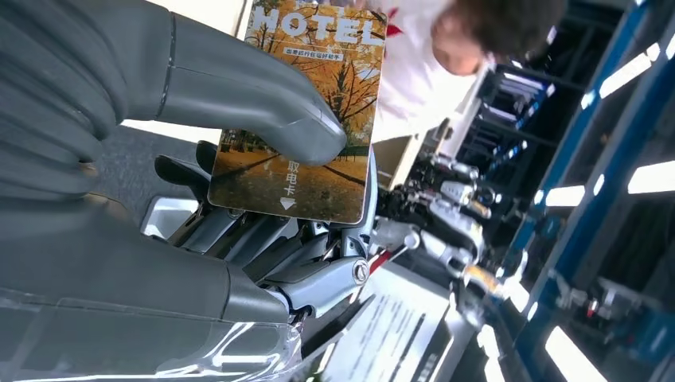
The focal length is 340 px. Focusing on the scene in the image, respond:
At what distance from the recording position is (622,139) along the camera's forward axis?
346.4 cm

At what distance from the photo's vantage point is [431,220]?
205.5 cm

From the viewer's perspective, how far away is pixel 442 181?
174.09 inches

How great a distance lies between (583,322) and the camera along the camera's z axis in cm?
192.9

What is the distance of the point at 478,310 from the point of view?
15.132ft

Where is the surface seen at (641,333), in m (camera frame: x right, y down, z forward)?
(1.525, 0.692, 1.699)

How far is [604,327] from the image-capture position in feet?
6.156

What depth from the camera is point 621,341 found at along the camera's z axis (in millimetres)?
1781

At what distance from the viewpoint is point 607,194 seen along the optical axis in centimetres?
358.0

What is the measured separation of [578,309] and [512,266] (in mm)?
414

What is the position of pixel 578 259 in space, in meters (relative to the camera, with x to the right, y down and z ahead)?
(2.667, 0.713, 3.747)

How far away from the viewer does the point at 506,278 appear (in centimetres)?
196.2

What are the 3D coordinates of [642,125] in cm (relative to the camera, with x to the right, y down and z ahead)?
(306.6, -69.9, 340.1)
